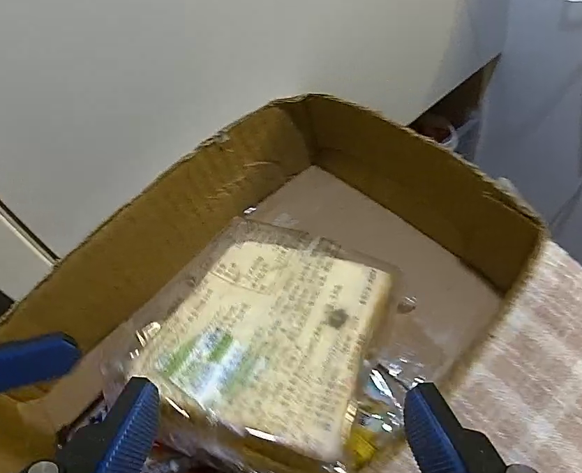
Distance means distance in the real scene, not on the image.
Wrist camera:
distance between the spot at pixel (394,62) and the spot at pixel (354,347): 353 millimetres
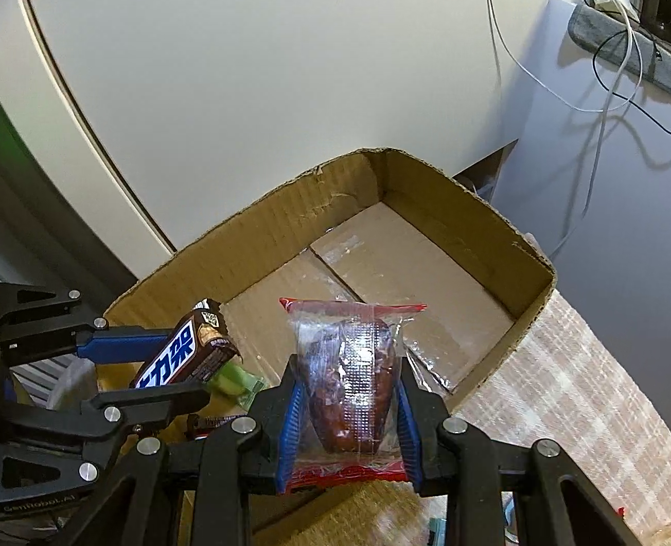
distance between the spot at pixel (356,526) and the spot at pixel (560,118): 649 millimetres
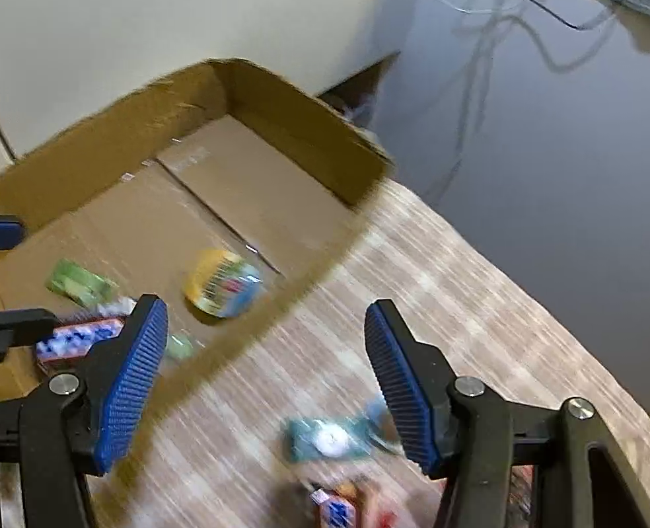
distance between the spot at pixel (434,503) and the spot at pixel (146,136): 318 millimetres
